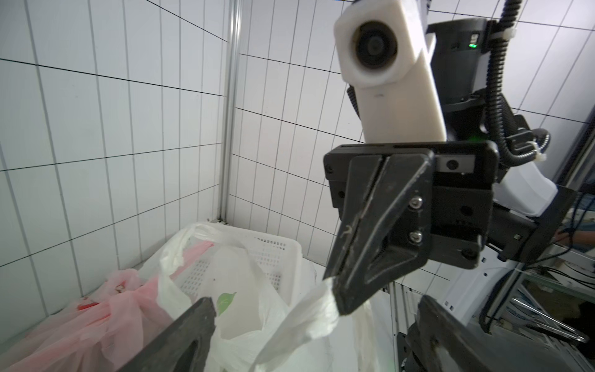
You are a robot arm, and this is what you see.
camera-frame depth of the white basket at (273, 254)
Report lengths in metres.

0.664

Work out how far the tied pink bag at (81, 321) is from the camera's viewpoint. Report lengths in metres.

0.255

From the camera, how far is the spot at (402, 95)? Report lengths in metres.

0.116

